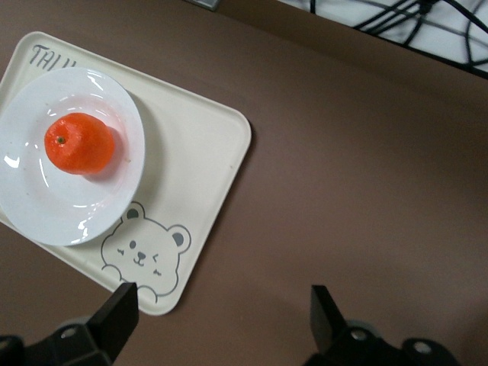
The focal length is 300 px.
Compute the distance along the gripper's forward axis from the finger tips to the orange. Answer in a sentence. The orange is 7.0 in ahead.
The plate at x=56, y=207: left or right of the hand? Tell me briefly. Easy: left.
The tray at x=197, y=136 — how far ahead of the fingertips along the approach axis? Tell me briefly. 8.5 in more.
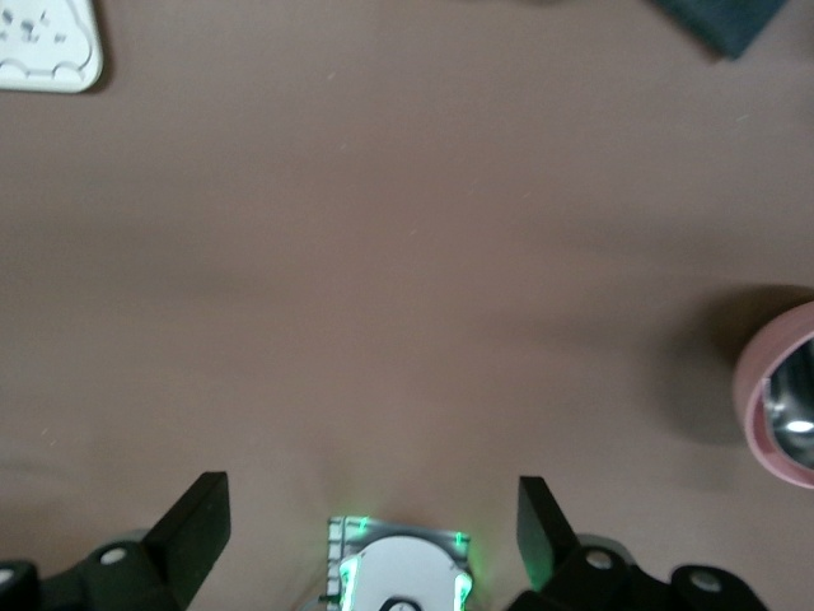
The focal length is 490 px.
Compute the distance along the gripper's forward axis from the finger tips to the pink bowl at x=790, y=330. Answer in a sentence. The pink bowl is 10.5 in ahead.
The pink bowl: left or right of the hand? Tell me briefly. Easy: right.
